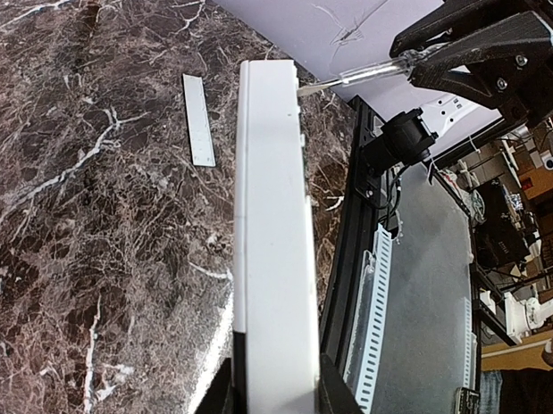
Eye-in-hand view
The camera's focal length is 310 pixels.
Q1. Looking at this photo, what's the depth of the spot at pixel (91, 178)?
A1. 26.7cm

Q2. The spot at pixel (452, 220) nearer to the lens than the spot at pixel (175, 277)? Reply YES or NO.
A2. NO

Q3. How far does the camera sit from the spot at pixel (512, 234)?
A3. 277.0cm

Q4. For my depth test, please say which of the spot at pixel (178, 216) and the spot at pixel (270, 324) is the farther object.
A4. the spot at pixel (178, 216)

